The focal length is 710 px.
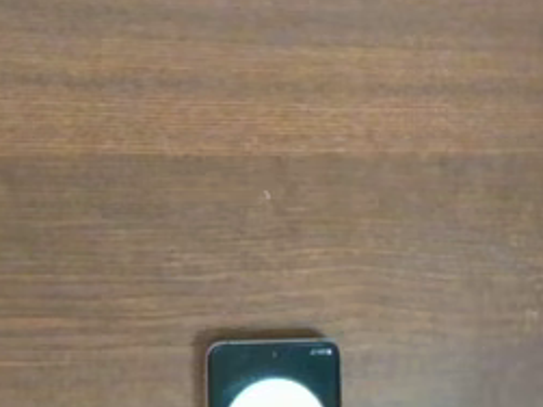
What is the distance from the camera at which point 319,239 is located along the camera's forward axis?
1.274 feet

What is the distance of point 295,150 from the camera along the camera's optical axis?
0.391 meters

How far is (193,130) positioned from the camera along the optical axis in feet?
1.231

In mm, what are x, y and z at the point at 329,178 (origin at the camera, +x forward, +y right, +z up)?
(395, 30, 13)

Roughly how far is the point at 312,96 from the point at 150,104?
0.297ft

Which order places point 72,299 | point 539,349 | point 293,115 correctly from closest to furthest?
point 72,299 < point 293,115 < point 539,349

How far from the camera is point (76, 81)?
35.9 centimetres

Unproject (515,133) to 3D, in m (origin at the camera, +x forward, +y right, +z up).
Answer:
(0.435, 0.140, 0.040)

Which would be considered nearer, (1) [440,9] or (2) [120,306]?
(2) [120,306]

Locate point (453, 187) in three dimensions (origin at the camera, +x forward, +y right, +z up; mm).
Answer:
(418, 101, 8)

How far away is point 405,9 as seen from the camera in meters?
0.424

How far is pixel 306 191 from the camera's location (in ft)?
1.279

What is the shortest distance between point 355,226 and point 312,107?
7.0 centimetres

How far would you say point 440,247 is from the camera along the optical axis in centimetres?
40.9

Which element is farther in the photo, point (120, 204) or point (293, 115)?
point (293, 115)

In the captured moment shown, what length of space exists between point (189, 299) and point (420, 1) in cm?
21.9

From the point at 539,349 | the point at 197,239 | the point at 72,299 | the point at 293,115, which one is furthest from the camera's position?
the point at 539,349

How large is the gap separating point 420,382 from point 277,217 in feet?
0.395

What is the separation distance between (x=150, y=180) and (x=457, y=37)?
20.0cm

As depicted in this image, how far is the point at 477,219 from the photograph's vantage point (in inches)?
16.50

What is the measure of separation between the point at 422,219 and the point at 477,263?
4.0 centimetres

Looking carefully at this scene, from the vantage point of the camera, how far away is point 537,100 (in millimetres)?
442
